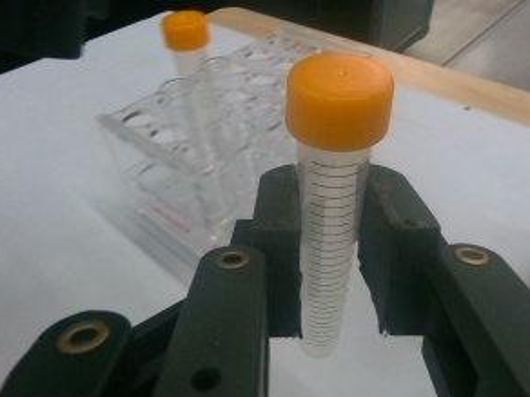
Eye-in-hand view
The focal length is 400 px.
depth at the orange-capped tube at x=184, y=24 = 175 millimetres
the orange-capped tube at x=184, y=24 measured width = 18 millimetres
